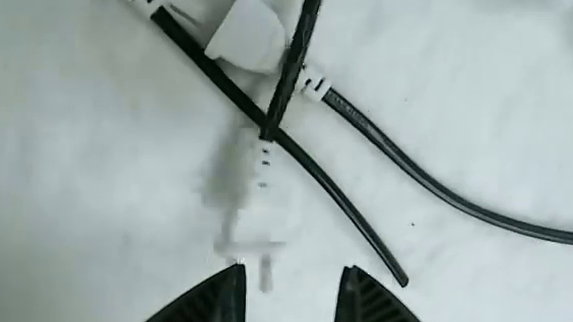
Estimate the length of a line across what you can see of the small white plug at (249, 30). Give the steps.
Actual span ~ 2.1 cm
Endpoints: (226, 16), (283, 52)
Span in the image = sqrt((283 - 226)**2 + (52 - 16)**2) = 67 px
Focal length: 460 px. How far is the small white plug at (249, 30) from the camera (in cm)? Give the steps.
Distance = focal length * actual span / span in the image = 460 * 2.1 / 67 = 14.4 cm
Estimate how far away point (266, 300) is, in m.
0.181
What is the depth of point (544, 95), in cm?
15.3
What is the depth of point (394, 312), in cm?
10.9
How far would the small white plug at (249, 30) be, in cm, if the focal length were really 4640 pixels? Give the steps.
Distance = focal length * actual span / span in the image = 4640 * 2.1 / 67 = 145.4 cm
